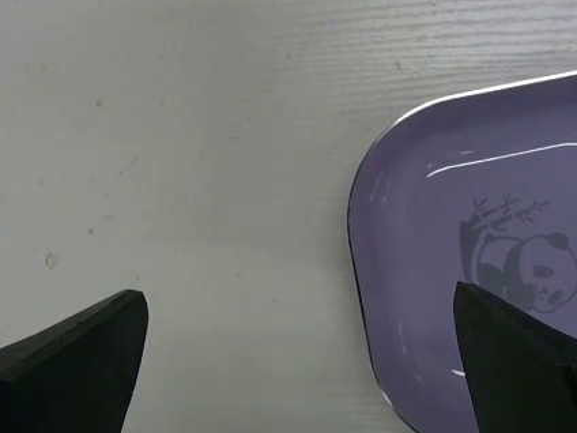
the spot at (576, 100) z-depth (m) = 0.207
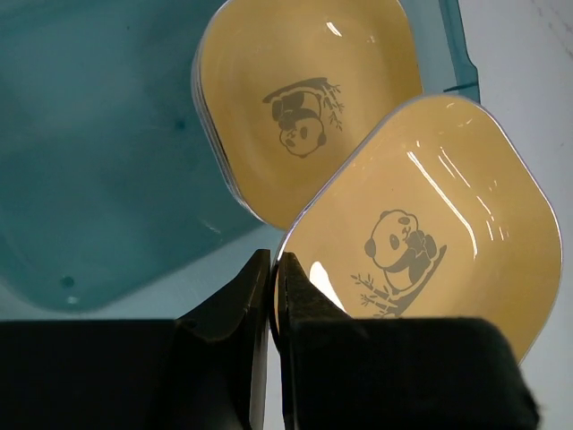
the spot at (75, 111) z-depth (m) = 0.223
